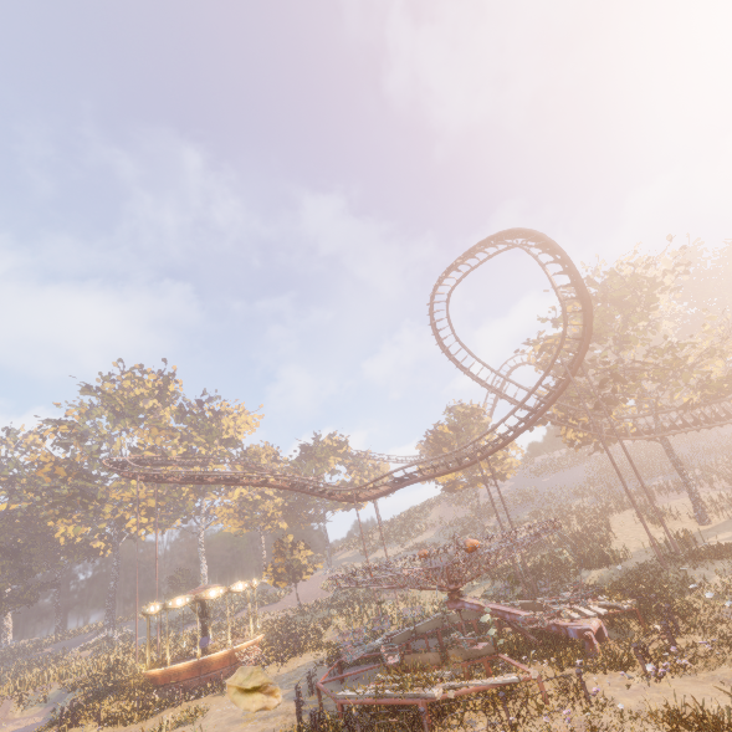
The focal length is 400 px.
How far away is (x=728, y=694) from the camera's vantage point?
806cm

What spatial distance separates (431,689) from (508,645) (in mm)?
5270

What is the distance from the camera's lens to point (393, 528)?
69.0 metres

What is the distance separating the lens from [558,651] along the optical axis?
494 inches

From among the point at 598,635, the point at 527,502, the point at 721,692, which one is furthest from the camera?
the point at 527,502

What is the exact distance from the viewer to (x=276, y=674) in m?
21.0

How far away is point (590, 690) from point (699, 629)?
5122 millimetres

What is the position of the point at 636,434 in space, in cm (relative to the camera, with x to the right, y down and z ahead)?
(2125, 548, 3113)

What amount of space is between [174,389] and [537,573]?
68.8 m

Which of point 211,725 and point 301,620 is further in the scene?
point 301,620

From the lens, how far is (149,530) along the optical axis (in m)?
63.7

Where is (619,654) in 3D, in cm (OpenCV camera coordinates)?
(758, 867, 1167)

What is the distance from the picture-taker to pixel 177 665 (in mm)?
24062

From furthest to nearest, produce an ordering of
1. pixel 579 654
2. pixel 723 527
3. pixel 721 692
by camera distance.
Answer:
pixel 723 527 > pixel 579 654 > pixel 721 692

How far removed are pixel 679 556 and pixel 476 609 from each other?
37.2 feet

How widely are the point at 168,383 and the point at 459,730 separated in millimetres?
71161

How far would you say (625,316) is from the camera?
102 ft

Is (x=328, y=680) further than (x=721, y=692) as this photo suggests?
Yes

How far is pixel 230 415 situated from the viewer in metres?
68.7

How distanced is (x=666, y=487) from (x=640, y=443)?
3422 centimetres

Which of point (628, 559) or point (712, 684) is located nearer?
point (712, 684)

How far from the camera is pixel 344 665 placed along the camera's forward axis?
1990 centimetres

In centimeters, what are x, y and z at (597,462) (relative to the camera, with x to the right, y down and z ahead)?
(3454, 1471, 5916)
